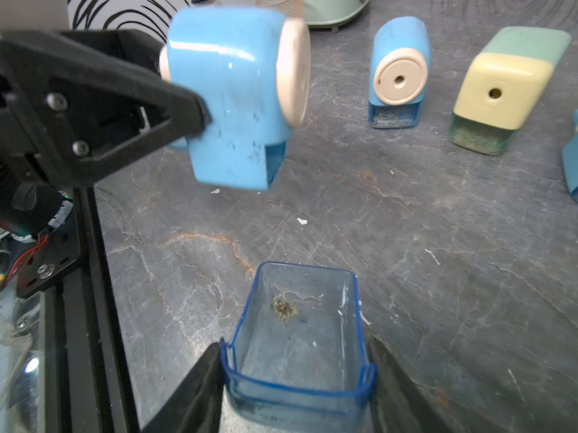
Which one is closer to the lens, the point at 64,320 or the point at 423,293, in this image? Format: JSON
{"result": "point at 423,293"}
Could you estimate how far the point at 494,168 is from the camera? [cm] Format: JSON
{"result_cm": 22.2}
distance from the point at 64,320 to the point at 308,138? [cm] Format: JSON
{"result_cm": 31.4}
